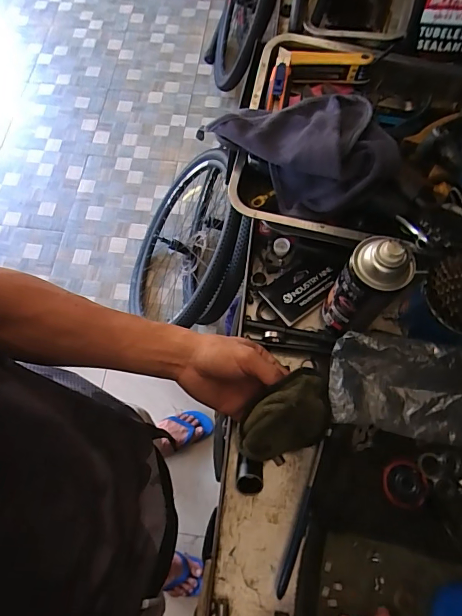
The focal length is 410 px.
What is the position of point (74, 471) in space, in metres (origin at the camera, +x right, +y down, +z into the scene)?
(-0.128, 0.134, 0.328)

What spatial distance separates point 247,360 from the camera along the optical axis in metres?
0.415

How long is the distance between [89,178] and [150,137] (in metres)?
0.334

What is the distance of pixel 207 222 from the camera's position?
1.286 metres

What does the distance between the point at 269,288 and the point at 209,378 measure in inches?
7.13

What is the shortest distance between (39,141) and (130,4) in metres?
0.965

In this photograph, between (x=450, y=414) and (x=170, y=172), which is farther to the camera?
(x=170, y=172)

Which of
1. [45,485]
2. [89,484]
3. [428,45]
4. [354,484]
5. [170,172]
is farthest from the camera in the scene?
[170,172]

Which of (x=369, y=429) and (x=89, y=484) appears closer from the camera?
(x=89, y=484)

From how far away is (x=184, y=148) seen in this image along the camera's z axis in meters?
1.816

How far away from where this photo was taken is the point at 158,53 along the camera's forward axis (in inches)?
79.24

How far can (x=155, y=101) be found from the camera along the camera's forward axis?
1921 millimetres

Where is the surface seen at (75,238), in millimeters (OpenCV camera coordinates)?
(-628, -279, 1639)

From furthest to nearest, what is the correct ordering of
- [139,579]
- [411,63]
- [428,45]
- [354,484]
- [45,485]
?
[428,45] > [411,63] > [354,484] > [139,579] > [45,485]

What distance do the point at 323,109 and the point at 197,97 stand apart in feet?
5.174

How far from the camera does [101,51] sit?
6.667 feet

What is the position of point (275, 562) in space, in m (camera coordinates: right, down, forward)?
(0.049, 0.285, 0.452)

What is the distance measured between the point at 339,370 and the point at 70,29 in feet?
7.812

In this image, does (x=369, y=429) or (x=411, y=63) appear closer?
(x=369, y=429)

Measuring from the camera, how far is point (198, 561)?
115.6cm

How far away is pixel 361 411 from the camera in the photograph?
1.649 feet

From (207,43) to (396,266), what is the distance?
2.127 meters

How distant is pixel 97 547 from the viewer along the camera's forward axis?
34.0 centimetres
